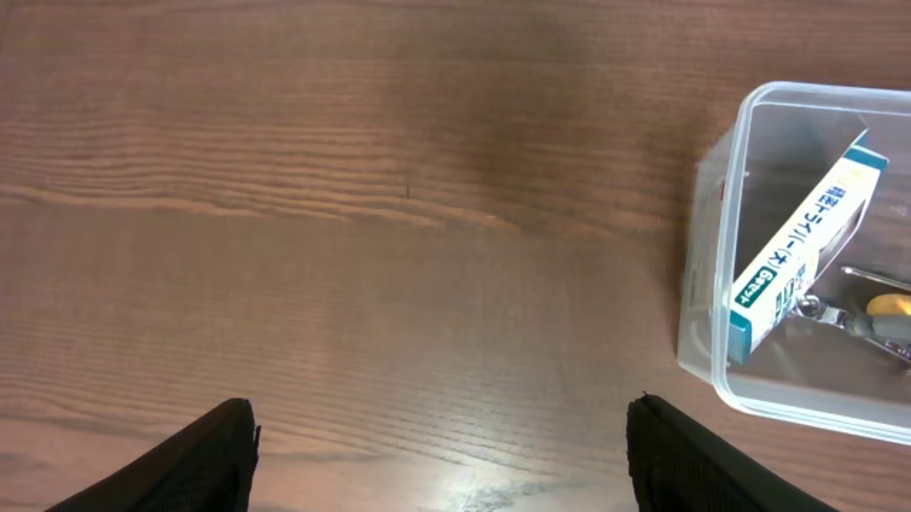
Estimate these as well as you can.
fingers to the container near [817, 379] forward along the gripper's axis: 0.185 metres
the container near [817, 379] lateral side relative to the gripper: right
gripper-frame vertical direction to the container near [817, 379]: down
